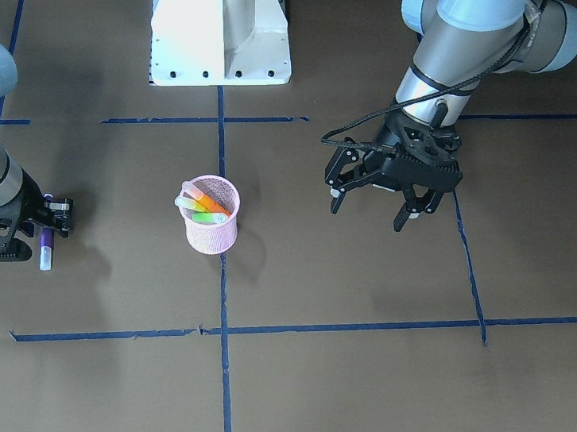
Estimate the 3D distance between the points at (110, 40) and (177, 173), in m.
0.337
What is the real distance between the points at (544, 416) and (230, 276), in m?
0.511
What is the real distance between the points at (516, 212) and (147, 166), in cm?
64.3
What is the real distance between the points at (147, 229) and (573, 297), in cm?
69.7
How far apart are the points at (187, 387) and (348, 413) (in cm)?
23.6
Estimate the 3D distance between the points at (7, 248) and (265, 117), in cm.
52.2
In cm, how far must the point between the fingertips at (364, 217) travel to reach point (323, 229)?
17.2
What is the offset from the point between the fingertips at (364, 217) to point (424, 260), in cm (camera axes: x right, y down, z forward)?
12.6, 5.7, 15.1
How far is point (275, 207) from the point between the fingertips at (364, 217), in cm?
21.6
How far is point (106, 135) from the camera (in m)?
0.971
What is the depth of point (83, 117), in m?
0.986
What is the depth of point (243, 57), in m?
1.035
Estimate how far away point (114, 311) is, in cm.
84.1
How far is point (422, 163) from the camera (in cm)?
57.1
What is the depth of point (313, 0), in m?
1.129
